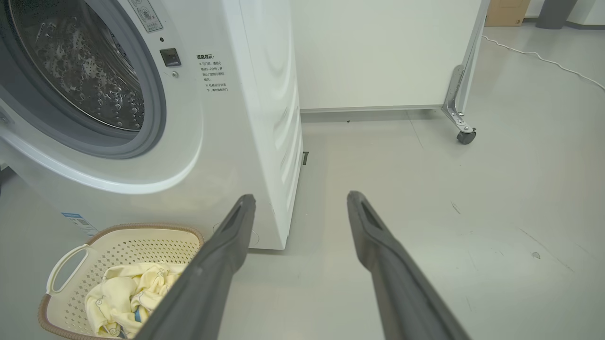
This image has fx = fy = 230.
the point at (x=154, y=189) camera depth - 18.6 in
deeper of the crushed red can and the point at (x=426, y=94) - can't see any crushed red can
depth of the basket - 21.4 in
